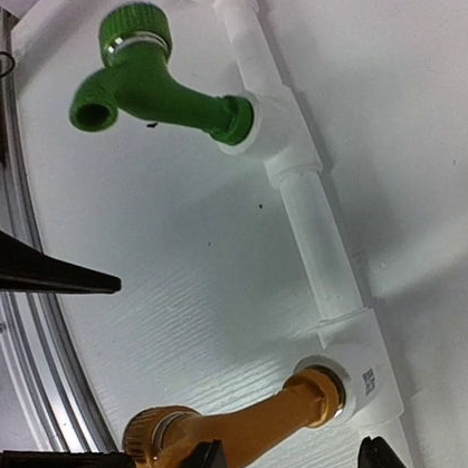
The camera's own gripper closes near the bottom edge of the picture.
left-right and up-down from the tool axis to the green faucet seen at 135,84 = 0.070 metres left, 0.091 metres up
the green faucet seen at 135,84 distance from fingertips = 0.157 metres
